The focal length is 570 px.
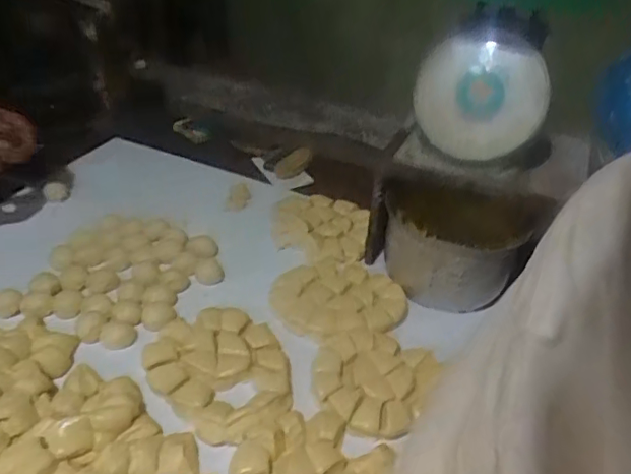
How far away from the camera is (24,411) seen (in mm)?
706

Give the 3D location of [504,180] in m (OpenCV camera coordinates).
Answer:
(0.297, -0.089, 0.900)

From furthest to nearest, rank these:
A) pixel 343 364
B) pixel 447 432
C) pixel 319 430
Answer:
1. pixel 343 364
2. pixel 319 430
3. pixel 447 432

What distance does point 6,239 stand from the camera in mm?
1090

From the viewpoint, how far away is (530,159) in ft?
3.016

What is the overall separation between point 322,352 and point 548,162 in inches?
19.40

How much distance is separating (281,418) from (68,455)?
256 millimetres

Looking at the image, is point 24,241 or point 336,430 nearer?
point 336,430

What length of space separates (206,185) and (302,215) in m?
0.326

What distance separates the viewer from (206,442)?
726 mm

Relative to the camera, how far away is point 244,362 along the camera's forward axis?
810mm

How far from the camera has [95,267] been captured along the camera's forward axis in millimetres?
970

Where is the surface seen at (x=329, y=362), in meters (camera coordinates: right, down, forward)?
(0.020, 0.180, 0.821)

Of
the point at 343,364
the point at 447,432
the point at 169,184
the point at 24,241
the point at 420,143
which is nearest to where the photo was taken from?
the point at 447,432

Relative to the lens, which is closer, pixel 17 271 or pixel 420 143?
pixel 420 143

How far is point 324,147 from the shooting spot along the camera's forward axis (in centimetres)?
132.6

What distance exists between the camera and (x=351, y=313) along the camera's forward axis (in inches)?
35.46

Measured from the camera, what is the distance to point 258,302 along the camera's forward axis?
949 mm

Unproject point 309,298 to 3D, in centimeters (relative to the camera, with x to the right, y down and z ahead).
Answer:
(-1.0, 9.9, 91.8)

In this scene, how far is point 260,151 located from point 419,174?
1.513 feet

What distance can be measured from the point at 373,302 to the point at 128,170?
0.649 metres

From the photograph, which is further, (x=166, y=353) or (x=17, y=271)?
(x=17, y=271)

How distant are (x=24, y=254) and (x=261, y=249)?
490mm
